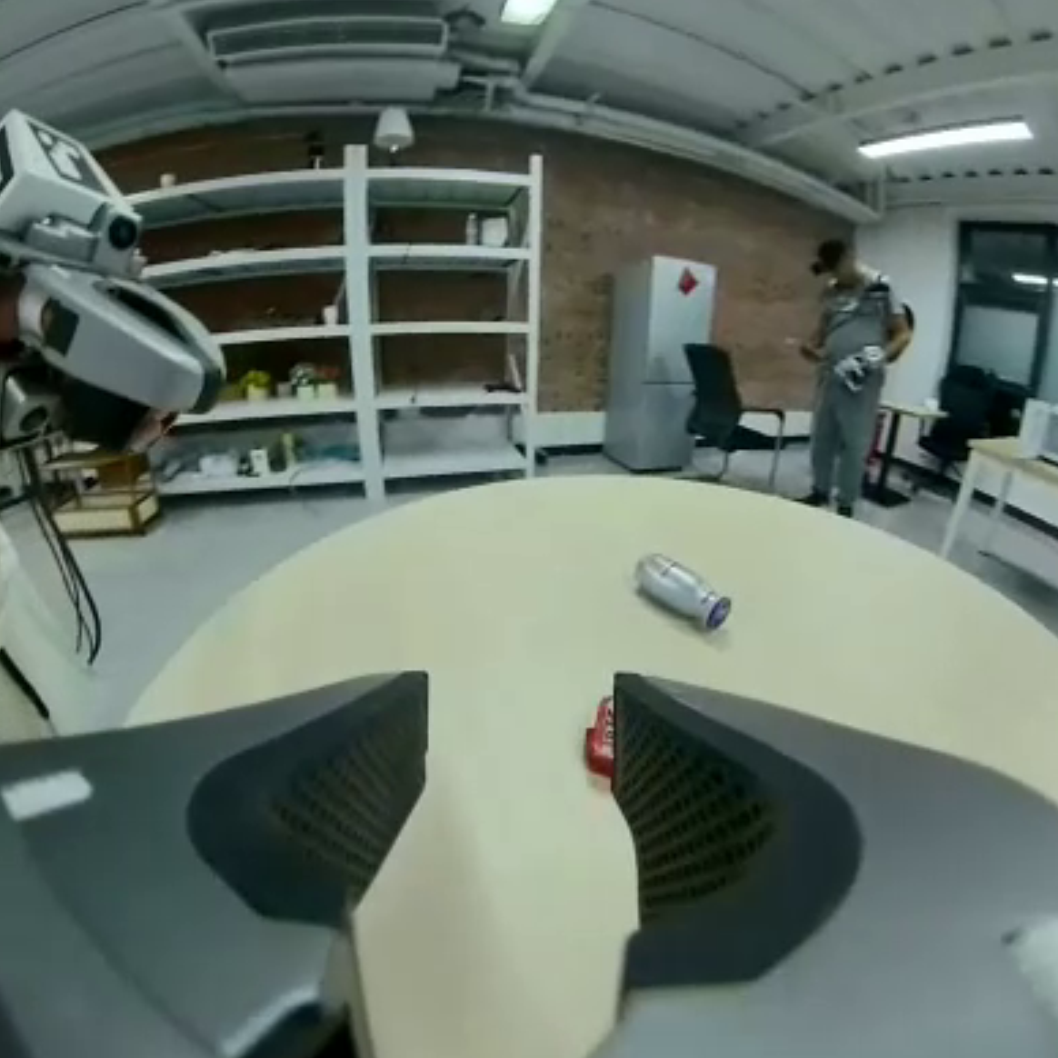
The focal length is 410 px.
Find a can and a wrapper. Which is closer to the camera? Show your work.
Can: at (680, 590), depth ≈ 39.2 cm
Wrapper: at (598, 734), depth ≈ 25.6 cm
Compare the depths: 25.6 < 39.2
Answer: wrapper
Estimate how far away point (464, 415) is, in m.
2.95
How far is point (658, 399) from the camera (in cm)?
270.0
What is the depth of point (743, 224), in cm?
300.3
